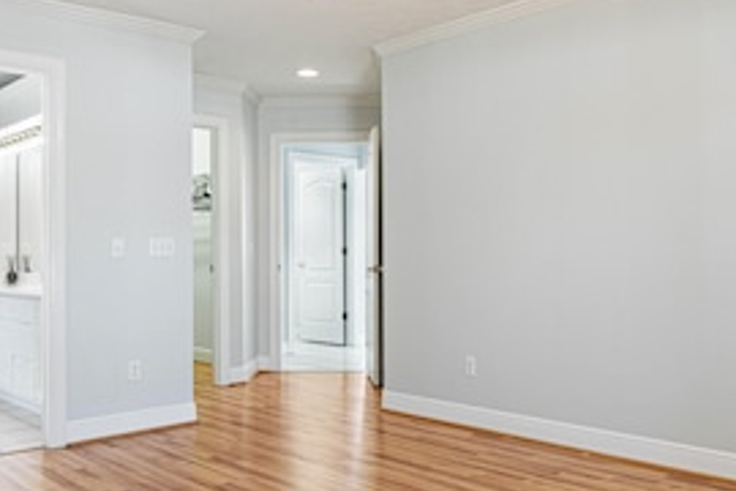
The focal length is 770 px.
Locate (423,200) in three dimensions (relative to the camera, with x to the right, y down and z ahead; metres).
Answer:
(0.41, -0.32, 5.45)

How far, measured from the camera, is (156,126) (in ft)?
17.2

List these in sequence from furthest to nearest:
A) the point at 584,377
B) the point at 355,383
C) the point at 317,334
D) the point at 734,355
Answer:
the point at 317,334
the point at 355,383
the point at 584,377
the point at 734,355

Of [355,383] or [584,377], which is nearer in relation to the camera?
[584,377]

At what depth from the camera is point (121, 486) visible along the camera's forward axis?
3936 millimetres

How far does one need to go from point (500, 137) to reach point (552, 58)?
60 centimetres

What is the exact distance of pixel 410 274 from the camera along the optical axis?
218 inches

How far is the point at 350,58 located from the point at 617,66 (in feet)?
7.83

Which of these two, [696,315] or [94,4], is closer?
[696,315]

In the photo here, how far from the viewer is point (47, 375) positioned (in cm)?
475

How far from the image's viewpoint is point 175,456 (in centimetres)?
450

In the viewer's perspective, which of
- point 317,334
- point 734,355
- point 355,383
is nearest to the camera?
point 734,355

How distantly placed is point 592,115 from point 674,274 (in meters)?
1.03

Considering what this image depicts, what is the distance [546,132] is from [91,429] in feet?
11.0

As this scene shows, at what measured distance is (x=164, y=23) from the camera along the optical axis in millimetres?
5146

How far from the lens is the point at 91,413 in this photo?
488 centimetres

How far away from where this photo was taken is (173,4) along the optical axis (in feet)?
15.5

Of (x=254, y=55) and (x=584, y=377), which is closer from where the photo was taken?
(x=584, y=377)

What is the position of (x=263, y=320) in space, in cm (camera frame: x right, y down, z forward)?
(-98, 72, 742)

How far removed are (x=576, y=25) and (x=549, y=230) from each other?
1220 millimetres

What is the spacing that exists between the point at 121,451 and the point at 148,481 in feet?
2.32

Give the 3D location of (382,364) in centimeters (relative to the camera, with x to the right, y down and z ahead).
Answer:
(14, 95, 617)

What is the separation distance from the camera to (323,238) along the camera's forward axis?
30.6 ft
